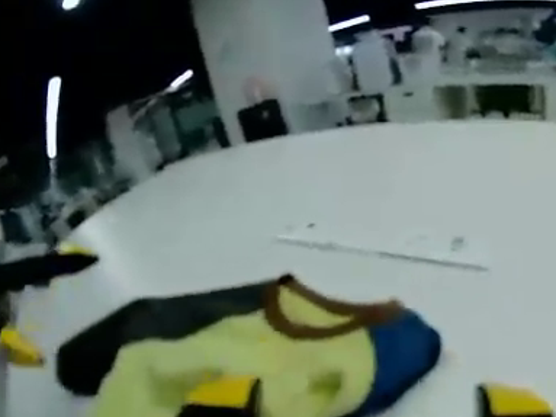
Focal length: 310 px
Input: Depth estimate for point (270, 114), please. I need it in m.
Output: 2.618 metres
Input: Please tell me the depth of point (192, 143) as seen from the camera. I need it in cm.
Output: 572.1 centimetres
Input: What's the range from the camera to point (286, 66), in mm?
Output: 2616 millimetres
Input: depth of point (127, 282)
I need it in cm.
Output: 49.7 centimetres
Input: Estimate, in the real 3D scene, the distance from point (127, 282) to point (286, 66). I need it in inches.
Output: 101.4 inches
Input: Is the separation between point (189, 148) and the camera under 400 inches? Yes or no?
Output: yes
